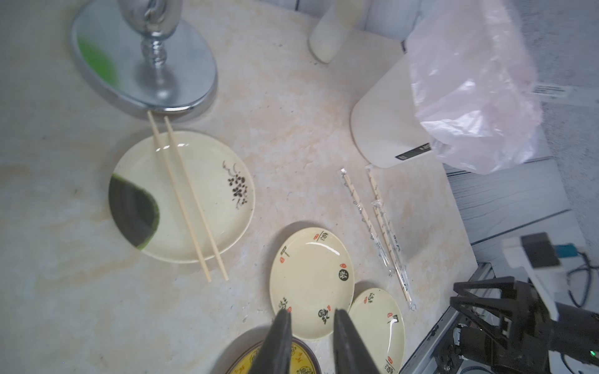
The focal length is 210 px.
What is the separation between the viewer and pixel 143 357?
0.698 ft

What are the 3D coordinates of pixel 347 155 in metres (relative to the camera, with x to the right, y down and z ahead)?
(0.085, -0.083, 0.430)

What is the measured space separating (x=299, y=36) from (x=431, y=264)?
0.562 metres

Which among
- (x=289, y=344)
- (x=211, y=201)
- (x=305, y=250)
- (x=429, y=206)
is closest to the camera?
(x=289, y=344)

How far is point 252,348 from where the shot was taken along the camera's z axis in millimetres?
265

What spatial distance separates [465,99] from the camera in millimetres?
249

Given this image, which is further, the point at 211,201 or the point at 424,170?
the point at 424,170

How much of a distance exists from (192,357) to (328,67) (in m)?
0.513

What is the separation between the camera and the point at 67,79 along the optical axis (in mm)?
224

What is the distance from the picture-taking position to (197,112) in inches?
11.29

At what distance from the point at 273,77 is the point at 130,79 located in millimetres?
208

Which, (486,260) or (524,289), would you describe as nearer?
(524,289)

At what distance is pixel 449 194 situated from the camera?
62.5 centimetres

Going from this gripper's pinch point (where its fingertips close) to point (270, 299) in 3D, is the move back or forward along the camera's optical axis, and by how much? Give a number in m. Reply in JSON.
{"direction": "forward", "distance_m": 0.196}

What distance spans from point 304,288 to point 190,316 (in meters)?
0.152

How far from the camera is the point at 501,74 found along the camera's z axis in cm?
24.2

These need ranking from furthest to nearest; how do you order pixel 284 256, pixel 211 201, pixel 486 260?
pixel 486 260, pixel 284 256, pixel 211 201

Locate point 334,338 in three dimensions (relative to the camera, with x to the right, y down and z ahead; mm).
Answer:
(12, 55, 87)

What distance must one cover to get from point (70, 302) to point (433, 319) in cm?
59.9

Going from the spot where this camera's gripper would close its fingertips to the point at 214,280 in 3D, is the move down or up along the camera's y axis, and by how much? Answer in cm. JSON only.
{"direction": "down", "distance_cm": 4.6}

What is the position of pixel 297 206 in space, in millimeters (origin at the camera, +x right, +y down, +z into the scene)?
(-14, 14, 346)

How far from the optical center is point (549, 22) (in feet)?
1.557

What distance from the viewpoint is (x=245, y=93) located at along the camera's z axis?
337 mm

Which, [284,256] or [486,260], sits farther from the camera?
[486,260]

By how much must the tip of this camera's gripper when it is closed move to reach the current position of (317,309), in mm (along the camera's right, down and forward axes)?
(17, 109, 227)

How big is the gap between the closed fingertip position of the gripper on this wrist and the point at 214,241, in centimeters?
20.8

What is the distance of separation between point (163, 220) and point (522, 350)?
463mm
